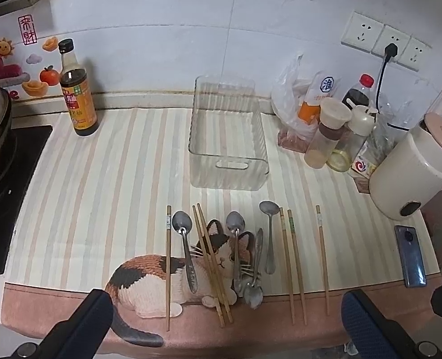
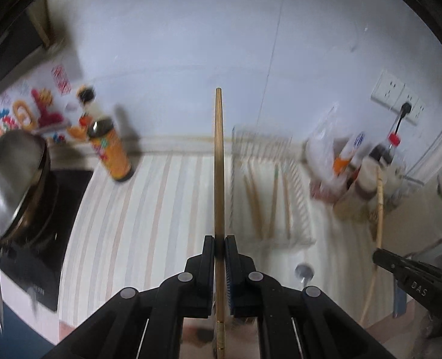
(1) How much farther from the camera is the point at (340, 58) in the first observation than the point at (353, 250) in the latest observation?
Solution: 9.8 inches
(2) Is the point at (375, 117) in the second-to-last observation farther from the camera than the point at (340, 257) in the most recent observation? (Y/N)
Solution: Y
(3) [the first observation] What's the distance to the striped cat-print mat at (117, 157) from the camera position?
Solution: Approx. 22.9 inches
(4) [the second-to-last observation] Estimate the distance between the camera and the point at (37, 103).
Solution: Approx. 24.5 inches
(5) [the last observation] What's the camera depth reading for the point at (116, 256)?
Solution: Approx. 12.2 inches
